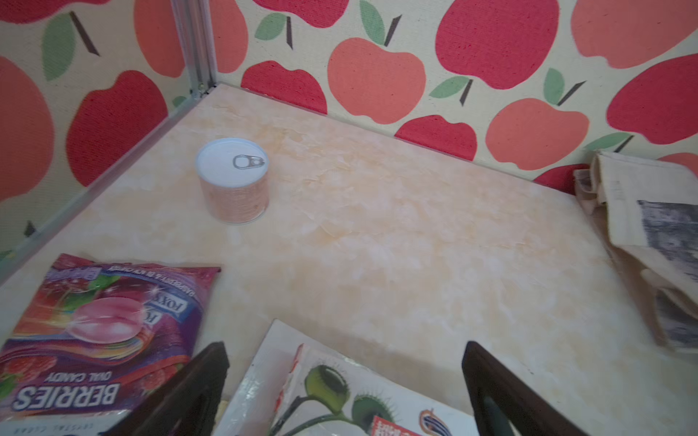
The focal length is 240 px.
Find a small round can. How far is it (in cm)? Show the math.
Location: (231, 159)
Opposite edges: (231, 138), (233, 223)
Span in the image = √((233 − 231)² + (223 − 138)²) = 85 px
Real span ≈ 9.5 cm
Depth = focal length × real span / span in the image = 240 × 9.5 / 85 = 26.8 cm
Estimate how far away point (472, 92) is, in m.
0.458
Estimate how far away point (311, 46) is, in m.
0.441
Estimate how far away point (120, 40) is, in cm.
32.5
